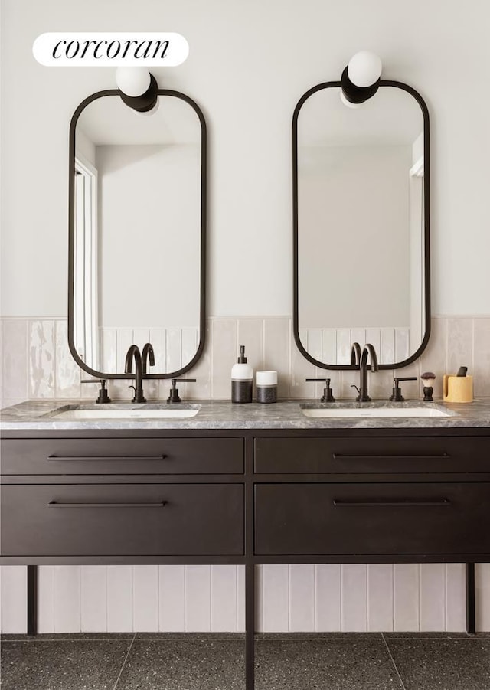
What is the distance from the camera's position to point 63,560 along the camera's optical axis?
1.54m

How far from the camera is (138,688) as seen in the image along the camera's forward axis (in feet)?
5.51

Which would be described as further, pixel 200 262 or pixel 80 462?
pixel 200 262

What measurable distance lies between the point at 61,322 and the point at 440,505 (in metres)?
1.55

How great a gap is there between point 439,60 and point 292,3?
0.64m

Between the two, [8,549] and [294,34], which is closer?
[8,549]

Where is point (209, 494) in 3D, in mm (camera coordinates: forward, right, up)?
(1531, -108, -453)

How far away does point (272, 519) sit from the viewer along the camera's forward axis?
1536 millimetres

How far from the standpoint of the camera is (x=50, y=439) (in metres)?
1.54

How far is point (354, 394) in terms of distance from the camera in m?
2.06

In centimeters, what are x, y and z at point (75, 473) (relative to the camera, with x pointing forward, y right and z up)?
(153, -52, -39)

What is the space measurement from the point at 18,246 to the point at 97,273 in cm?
34

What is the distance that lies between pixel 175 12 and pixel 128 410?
5.28 ft

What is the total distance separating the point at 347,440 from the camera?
154 cm

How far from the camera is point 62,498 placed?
60.5 inches

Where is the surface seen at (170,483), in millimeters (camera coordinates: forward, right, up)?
(1536, -227, -422)

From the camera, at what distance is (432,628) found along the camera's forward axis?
2.02 m

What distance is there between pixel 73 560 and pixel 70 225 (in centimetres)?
125

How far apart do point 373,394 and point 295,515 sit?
71 centimetres

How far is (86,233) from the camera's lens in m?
2.03
